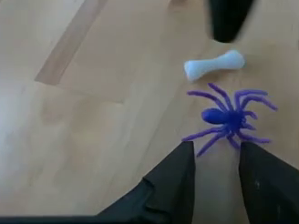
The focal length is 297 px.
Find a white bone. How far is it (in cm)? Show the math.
Location: (213, 66)
Endpoints: (185, 72), (244, 57)
Size in the image = sqrt((244 - 185)**2 + (72 - 57)**2) = 61 px
Physical size ~ 2.6 cm
Depth = focal length * physical size / size in the image = 297 * 2.6 / 61 = 12.7 cm
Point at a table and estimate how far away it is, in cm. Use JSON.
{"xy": [34, 156], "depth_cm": 11.1}
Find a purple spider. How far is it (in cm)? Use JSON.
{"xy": [227, 117], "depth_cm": 11.2}
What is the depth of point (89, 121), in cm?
11.7
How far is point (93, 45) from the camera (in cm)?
13.3
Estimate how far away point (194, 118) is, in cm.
11.5
